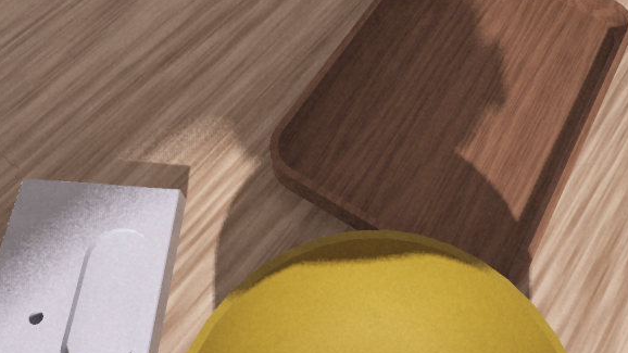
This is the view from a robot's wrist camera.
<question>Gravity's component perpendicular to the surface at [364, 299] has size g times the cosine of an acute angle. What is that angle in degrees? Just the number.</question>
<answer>52</answer>
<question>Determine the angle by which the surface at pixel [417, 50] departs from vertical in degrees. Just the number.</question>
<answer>90</answer>
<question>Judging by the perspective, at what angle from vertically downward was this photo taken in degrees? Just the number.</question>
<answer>23</answer>
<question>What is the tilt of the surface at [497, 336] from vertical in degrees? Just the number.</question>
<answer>25</answer>
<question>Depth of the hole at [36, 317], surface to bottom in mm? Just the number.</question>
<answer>7</answer>
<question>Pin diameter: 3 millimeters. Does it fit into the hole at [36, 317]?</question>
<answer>yes</answer>
